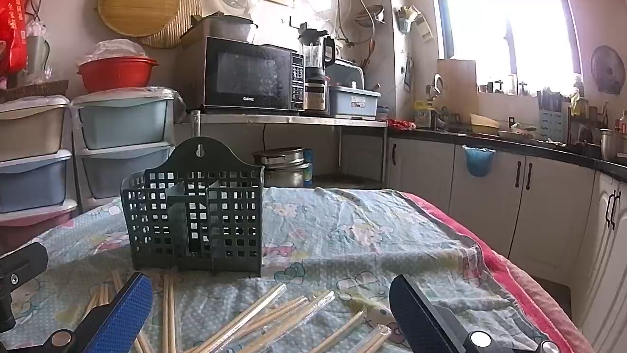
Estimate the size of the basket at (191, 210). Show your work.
True size ≈ 17.5 cm
Opposite edges: (189, 269), (193, 137)
Size in pixels = sqrt((193 - 189)^2 + (269 - 137)^2) = 132 px
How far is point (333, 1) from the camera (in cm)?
166.9
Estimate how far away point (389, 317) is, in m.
0.242
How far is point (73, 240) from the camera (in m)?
0.416
